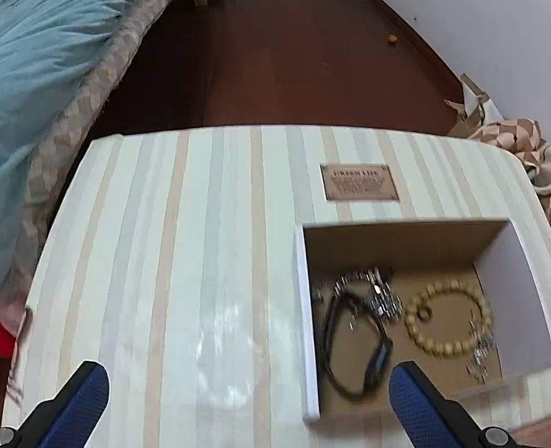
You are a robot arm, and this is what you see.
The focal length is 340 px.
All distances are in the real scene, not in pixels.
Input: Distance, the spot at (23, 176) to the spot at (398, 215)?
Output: approx. 17 inches
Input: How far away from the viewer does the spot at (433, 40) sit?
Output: approx. 52 inches
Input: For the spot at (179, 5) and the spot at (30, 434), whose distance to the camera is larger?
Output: the spot at (179, 5)
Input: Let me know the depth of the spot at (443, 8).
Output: approx. 45 inches
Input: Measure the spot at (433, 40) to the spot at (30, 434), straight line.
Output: approx. 69 inches
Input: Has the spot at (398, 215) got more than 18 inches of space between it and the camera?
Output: no
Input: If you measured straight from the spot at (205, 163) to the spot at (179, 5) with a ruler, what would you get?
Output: approx. 85 inches
